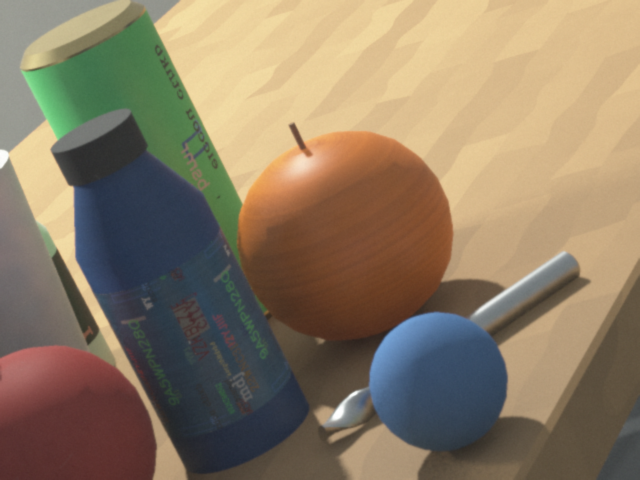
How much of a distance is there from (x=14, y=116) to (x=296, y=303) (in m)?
3.58

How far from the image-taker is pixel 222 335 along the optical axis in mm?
783

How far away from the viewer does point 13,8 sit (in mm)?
4350

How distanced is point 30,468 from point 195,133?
19.3 centimetres

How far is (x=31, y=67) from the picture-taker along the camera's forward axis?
34.65 inches

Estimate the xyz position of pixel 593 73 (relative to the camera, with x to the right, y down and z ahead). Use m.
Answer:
(0.120, -0.073, 1.023)

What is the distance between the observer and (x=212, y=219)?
31.02 inches

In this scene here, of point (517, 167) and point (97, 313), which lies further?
point (97, 313)

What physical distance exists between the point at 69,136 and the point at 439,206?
0.14 m

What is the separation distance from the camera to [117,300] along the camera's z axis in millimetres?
779

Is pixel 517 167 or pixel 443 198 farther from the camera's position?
pixel 517 167

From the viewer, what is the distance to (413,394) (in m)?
0.70

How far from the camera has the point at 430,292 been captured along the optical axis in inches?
32.91

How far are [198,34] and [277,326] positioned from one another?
23.20 inches

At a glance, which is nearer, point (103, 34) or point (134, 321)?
point (134, 321)

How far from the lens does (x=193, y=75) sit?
1369mm

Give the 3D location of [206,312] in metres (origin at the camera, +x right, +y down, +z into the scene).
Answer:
(-0.038, 0.024, 0.779)

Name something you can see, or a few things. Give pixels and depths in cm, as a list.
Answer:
- bottle (176,299): 77.5 cm
